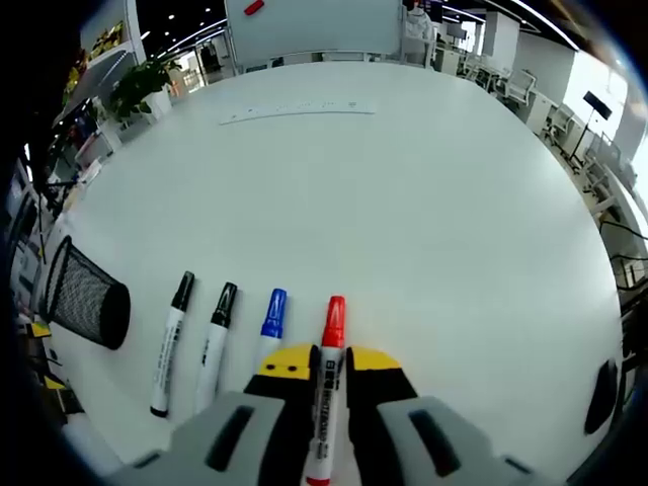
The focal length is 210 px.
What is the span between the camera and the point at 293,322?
5.18 inches

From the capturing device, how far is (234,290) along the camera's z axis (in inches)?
5.35

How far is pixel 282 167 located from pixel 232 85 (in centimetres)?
65.2

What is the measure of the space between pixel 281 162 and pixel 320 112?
142mm

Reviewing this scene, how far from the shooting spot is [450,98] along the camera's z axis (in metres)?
0.35

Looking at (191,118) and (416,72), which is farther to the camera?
(416,72)

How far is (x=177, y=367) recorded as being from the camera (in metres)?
0.11

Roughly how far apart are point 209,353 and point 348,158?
0.22 metres

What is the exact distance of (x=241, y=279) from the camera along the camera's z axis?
0.15 meters

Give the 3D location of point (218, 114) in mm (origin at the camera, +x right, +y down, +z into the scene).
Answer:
(-260, -286, 357)

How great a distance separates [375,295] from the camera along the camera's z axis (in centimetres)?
13.9

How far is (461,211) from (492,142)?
0.690 feet

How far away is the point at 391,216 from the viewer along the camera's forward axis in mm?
174

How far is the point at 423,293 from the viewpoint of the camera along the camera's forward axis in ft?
0.45

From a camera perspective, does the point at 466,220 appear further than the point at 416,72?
No

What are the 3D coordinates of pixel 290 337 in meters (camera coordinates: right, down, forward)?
(-0.029, 0.061, 0.126)

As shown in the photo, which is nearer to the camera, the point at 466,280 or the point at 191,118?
the point at 466,280
